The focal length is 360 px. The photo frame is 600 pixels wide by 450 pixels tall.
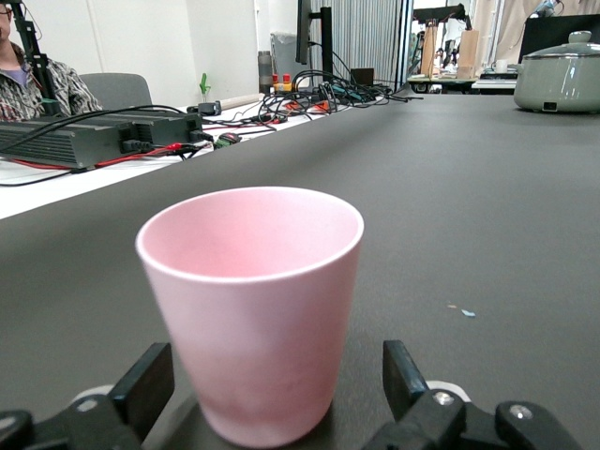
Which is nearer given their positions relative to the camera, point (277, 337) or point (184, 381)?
point (277, 337)

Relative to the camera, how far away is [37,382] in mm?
168

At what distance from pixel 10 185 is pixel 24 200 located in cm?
8.8

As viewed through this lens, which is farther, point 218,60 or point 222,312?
point 218,60

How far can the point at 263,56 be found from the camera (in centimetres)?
178.4

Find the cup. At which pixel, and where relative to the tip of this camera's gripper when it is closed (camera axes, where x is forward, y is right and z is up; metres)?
(253, 309), offset (-0.068, -0.003, 0.041)

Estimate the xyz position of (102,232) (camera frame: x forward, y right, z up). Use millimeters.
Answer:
(326, -181, -3)

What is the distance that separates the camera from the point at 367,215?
34.3cm

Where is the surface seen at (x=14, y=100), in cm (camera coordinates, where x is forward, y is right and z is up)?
(132.8, -106.3, 47.2)

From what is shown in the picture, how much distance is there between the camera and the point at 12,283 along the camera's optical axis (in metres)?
0.248

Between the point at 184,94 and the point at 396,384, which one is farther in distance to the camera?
the point at 184,94

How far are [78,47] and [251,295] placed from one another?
8.361 ft

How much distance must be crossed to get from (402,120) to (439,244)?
68.2 cm

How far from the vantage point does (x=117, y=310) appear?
216 millimetres

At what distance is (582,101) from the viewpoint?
0.902 meters

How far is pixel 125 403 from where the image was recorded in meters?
0.114

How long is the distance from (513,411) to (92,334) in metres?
0.199

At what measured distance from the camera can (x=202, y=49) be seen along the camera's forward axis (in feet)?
8.982
